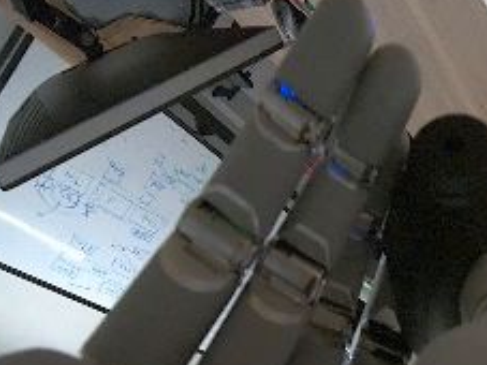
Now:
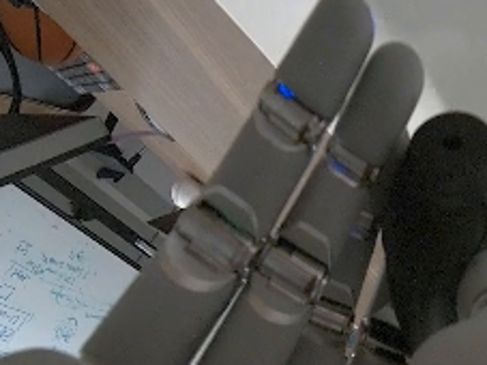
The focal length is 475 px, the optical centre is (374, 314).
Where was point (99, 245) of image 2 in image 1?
[217, 157]
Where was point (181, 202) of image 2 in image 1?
hidden
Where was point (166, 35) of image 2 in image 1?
out of view
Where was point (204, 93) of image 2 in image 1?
out of view
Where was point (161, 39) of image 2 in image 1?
out of view
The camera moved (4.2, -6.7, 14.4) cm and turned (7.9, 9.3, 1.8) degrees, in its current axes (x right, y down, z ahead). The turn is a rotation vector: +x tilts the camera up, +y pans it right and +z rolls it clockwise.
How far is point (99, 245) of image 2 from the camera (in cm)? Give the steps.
In image 1: (217, 157)
Lens distortion: small, but non-square pixels can throw off triangulation
Estimated depth ≈ 182.1 cm
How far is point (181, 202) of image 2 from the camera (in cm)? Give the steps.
In image 1: hidden, so can't triangulate
Estimated depth ≈ 110.8 cm
